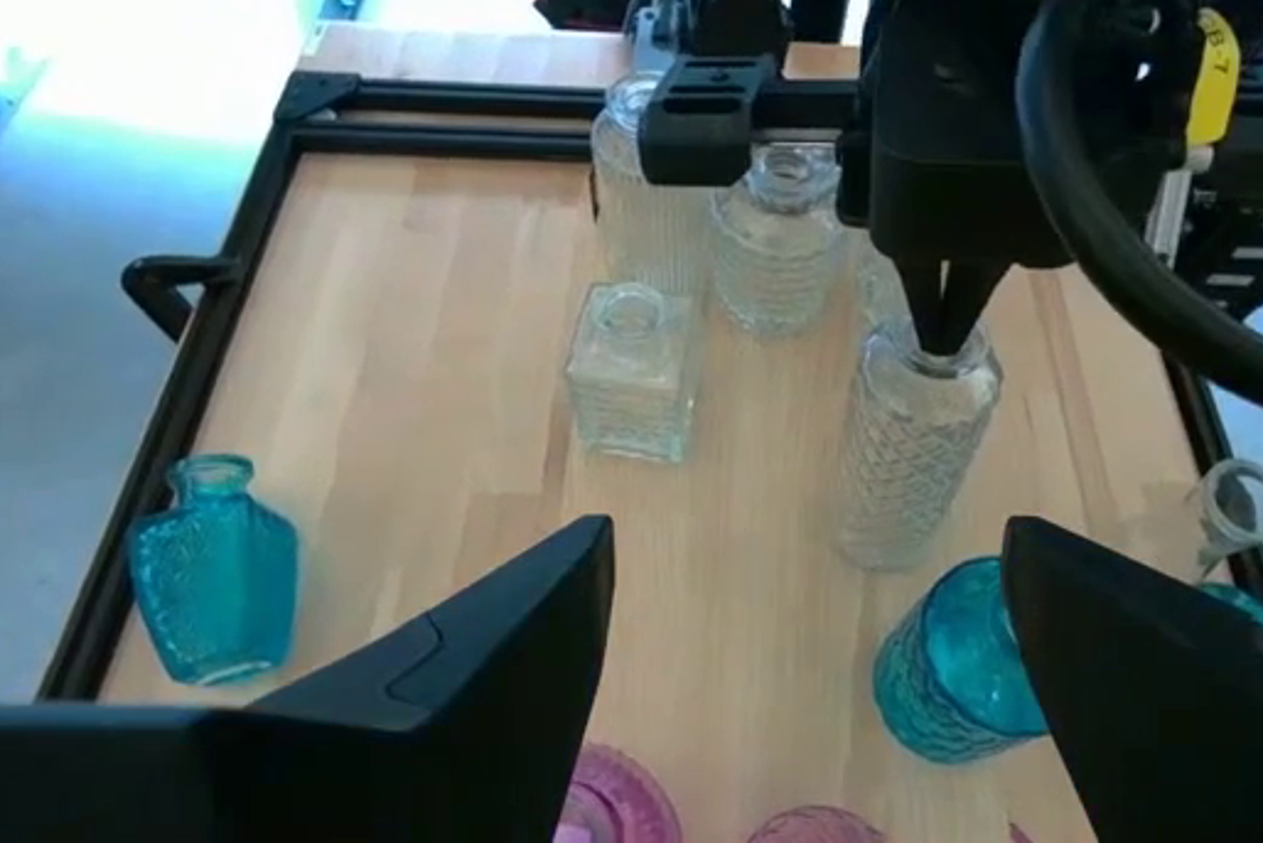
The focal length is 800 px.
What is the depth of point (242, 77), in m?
1.93
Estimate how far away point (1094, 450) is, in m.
0.58
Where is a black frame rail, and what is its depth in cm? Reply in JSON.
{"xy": [323, 121], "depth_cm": 67.5}
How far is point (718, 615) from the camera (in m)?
0.36
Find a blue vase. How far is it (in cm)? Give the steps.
Position in the image: (215, 549)
Edge pixels: (194, 459), (239, 680)
Span in the image = √((239 − 194)² + (680 − 459)²) = 226 px
Actual span ≈ 13.6 cm
Depth = focal length × actual span / span in the image = 800 × 13.6 / 226 = 48.1 cm
